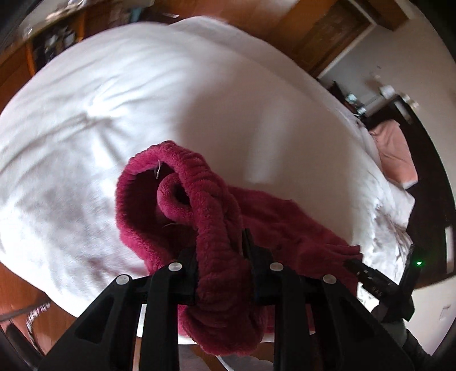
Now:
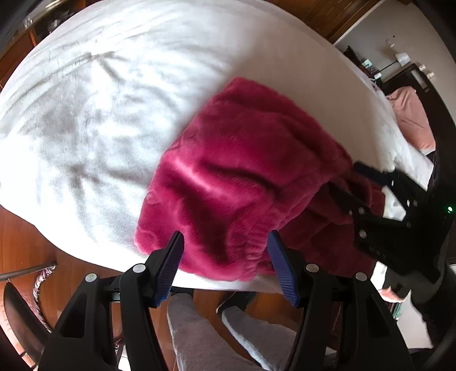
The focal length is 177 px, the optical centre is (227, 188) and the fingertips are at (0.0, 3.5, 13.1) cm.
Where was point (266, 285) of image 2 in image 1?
[263, 336]
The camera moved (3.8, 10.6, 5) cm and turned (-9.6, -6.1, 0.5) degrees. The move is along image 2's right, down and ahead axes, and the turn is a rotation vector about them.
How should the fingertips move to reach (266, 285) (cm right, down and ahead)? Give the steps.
Same point in image 1: (263, 336)
Lens distortion: too large to triangulate
Estimated depth ≈ 25.5 cm
Right of the camera ≈ 6.4 cm
Down from the camera ≈ 16.0 cm
From the fingertips = (right, down, depth) − fingertips = (6.4, 16.0, 25.5) − (0.0, 3.5, 13.1) = (6.4, 12.5, 12.4) cm
If I closed now, would that point be between the fingertips? no
